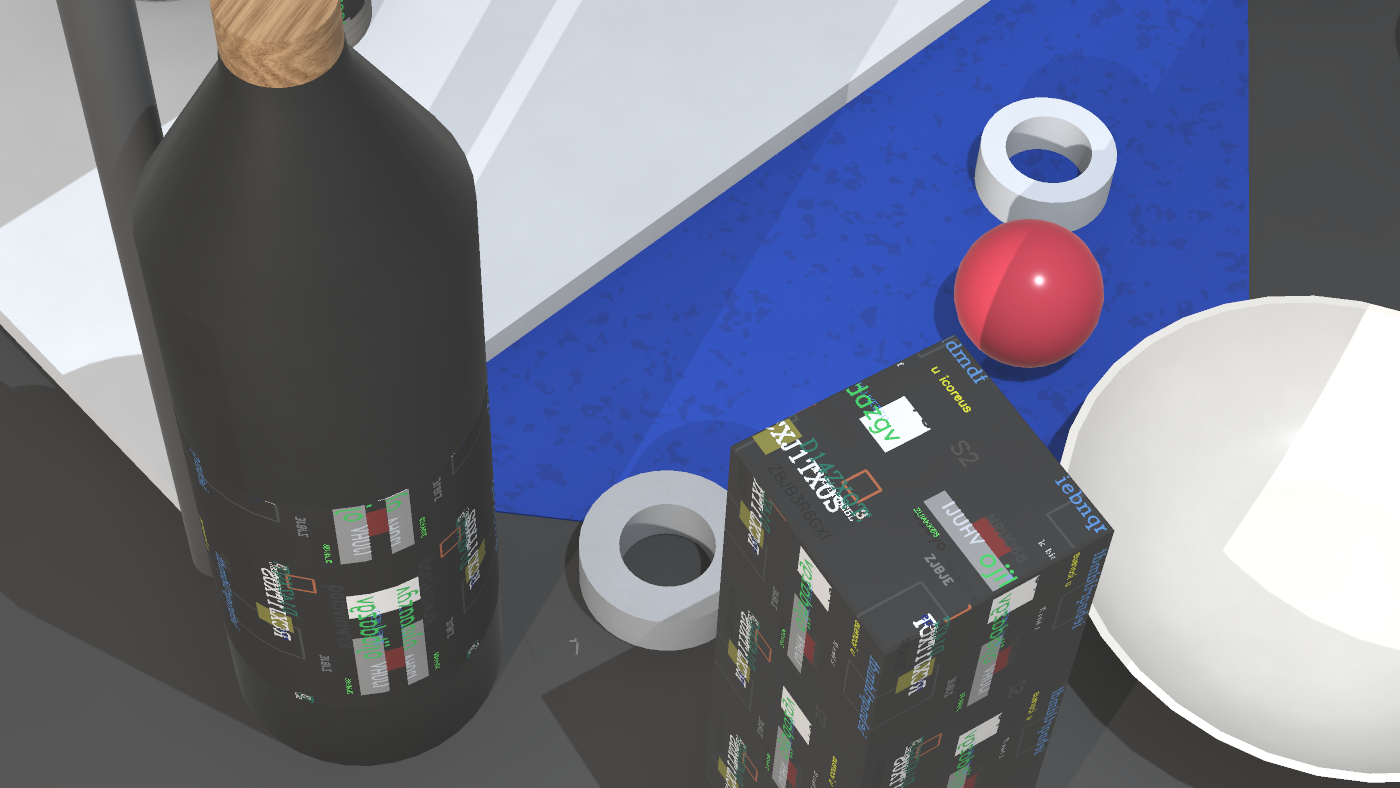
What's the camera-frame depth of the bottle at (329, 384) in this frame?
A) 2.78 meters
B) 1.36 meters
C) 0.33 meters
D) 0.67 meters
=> D
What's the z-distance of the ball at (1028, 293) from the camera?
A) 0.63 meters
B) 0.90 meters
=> B
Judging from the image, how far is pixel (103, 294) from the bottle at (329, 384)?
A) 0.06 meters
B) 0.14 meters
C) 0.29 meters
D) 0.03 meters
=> C
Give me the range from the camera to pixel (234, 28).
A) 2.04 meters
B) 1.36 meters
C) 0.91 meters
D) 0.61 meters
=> D
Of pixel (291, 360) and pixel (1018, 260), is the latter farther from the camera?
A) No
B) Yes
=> B
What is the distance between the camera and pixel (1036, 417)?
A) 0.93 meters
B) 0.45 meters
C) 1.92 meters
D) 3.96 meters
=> A
